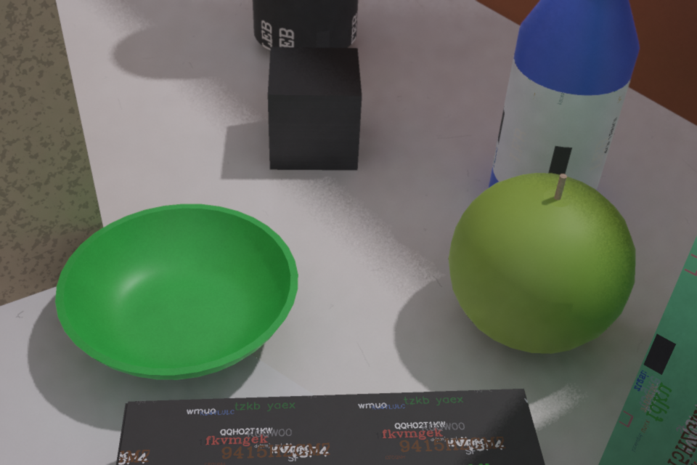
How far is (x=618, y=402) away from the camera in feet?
1.05

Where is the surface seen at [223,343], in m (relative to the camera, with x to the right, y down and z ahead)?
(-0.049, 0.043, 0.327)

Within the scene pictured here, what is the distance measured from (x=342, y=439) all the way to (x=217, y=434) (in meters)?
0.04

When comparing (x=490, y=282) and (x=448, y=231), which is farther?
(x=448, y=231)

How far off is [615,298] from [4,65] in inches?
8.95

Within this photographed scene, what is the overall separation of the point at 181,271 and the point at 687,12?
0.37 m

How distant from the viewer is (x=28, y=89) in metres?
0.29

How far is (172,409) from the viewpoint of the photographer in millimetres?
273

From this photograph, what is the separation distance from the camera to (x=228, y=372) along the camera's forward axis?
0.32 metres

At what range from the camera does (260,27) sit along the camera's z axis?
488 mm

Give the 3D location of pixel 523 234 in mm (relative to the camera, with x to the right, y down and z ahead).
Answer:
(62, 1, 298)

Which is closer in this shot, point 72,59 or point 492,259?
point 492,259

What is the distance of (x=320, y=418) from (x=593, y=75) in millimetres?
175

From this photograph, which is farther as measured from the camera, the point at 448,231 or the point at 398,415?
the point at 448,231

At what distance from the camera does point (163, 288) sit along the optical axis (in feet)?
1.14

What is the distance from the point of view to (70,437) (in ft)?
0.97

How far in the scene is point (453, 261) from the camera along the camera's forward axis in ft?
1.05
